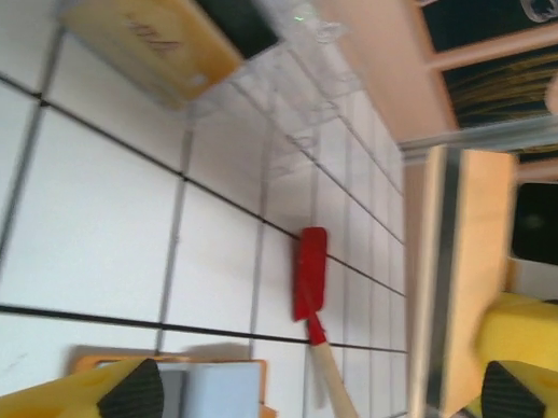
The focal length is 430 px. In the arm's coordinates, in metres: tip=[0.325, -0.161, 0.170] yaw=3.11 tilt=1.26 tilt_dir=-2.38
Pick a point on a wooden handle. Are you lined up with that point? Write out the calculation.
Wooden handle: pixel (345, 413)
Where the gripper would land, going straight down: left of the image
Offset right in the image ~ 0.325 m
Offset up in the image ~ -0.053 m
Image right, in the arm's axes = (cos(yaw), sin(yaw)) = (cos(3.11), sin(3.11)) = (-1.000, 0.032)
Image up, in the arm's axes = (-sin(yaw), cos(yaw)) = (-0.032, -1.000)
Move = offset right * image right + offset up * image up = 0.325 * (-1.000, 0.032) + (-0.053) * (-0.032, -1.000) = (-0.323, 0.063) m
Target = tip + move = (0.325, -0.161) + (-0.323, 0.063) = (0.002, -0.098) m
Length of the move = sqrt((-0.323)**2 + 0.063**2) = 0.329 m
Lined up (within 0.02 m)? 0.329 >= 0.02, so no
